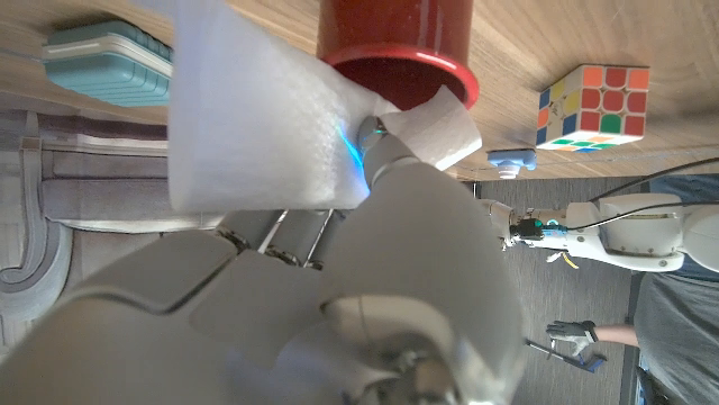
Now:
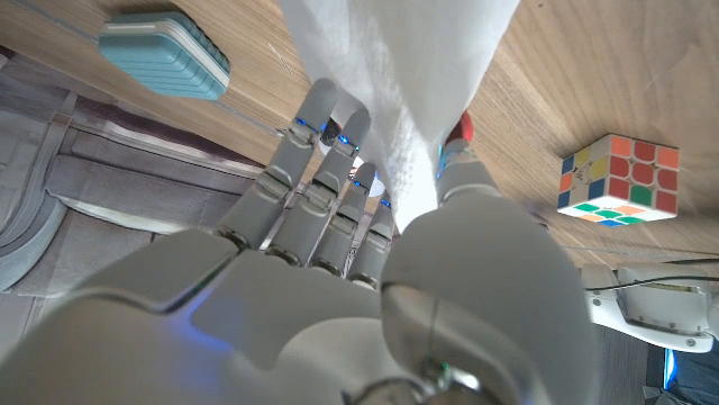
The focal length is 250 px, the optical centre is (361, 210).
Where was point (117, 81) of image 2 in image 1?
[72, 92]
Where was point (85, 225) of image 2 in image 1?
[95, 240]
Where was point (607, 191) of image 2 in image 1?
[579, 126]
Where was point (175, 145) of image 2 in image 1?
[153, 143]
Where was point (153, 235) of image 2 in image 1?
[161, 235]
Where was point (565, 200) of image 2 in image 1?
[542, 137]
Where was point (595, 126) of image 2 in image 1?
[567, 60]
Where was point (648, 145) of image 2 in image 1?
[620, 70]
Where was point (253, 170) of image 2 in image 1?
hidden
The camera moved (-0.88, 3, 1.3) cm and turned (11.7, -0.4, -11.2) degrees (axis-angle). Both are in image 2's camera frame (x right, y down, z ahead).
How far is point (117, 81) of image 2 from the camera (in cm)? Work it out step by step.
In image 1: (72, 92)
Lens distortion: small, but non-square pixels can throw off triangulation
Estimated depth ≈ 44.8 cm
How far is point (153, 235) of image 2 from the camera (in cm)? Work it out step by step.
In image 1: (161, 235)
Lens distortion: small
With the camera's turn undone = (161, 235) rotated by (-11.7, 0.4, 11.2) degrees = (153, 247)
Parallax in y = 247 − 235 = 12 px
Pixels from centre = 247 − 210 = 37 px
Depth = (focal length × move down − pixels from centre × move ahead) ÷ parallax = (250 × 3 − 37 × 1.3) ÷ 12 = (750 − 48.1) ÷ 12 = 701.9 ÷ 12 = 58.5 cm
